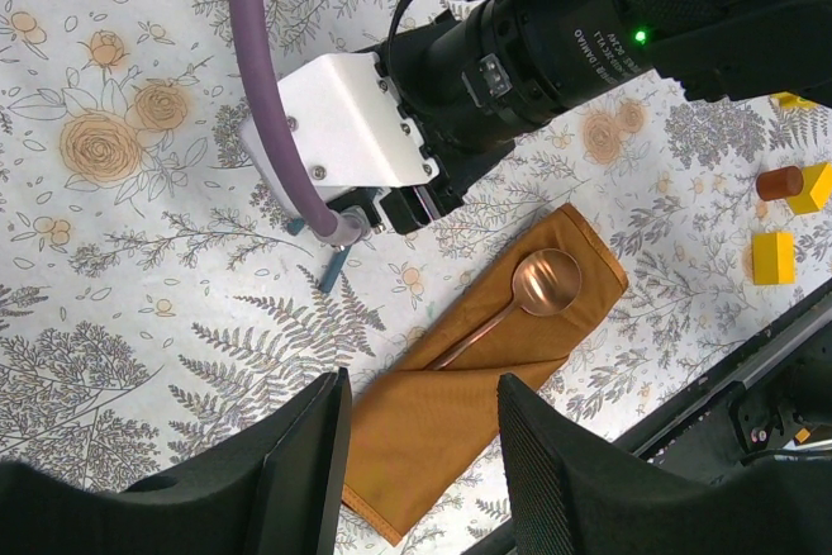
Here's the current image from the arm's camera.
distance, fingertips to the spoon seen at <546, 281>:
0.265m
